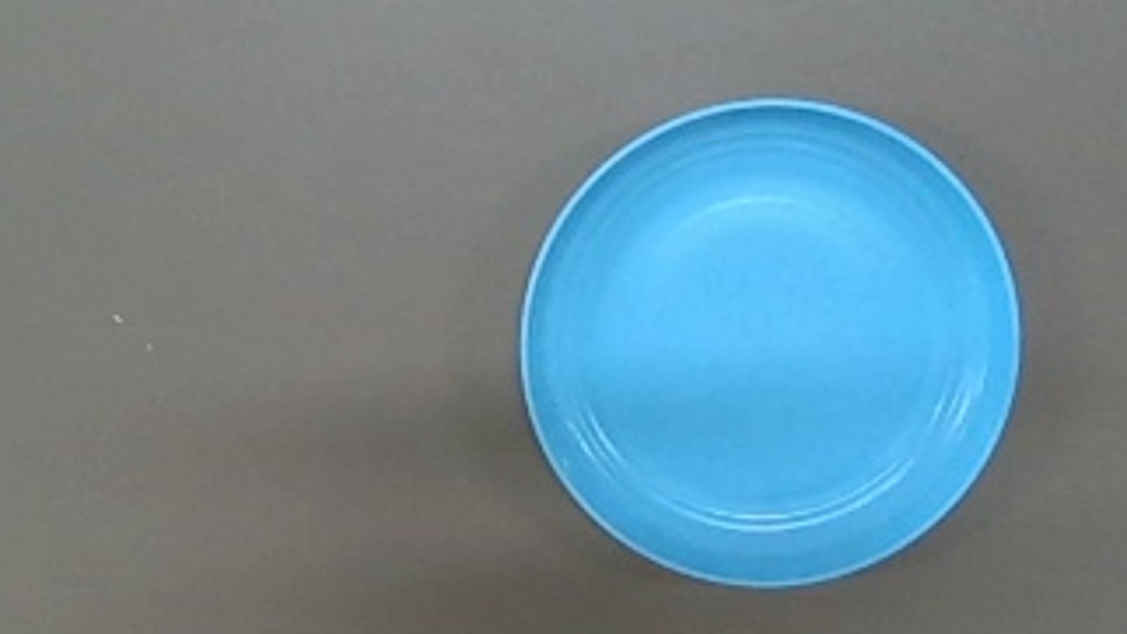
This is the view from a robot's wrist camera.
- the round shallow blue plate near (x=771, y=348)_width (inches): 7.7
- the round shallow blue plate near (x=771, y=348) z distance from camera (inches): 21.9
